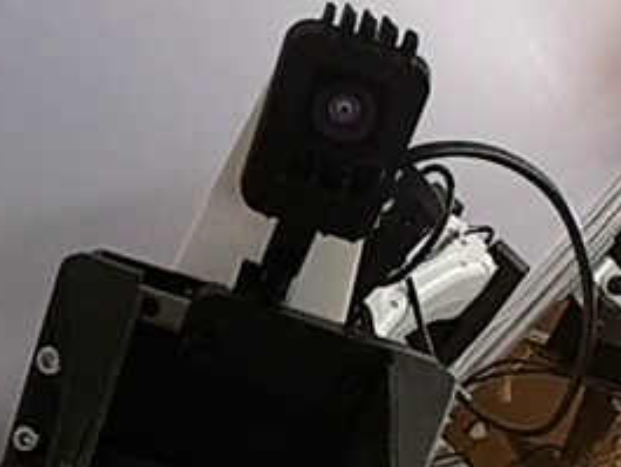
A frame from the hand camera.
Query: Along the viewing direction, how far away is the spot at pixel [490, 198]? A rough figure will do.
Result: 0.79 metres
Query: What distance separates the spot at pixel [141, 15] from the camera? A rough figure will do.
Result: 0.64 metres
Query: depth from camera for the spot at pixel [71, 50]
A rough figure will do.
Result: 0.62 metres
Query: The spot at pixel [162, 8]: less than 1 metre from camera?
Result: Yes
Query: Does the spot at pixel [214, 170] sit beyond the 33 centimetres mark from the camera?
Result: Yes
